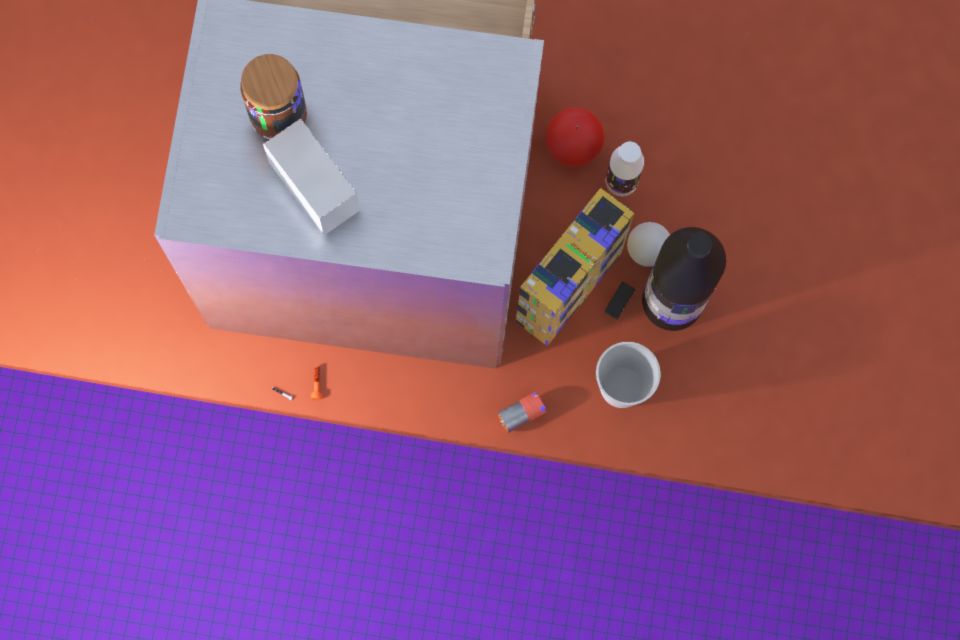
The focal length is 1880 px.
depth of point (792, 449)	2.6 meters.
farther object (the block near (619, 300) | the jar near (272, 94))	The block.
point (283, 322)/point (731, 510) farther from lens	Point (731, 510).
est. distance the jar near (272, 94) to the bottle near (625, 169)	0.7 meters.
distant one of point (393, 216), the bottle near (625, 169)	The bottle near (625, 169).
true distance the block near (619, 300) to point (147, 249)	0.7 meters.
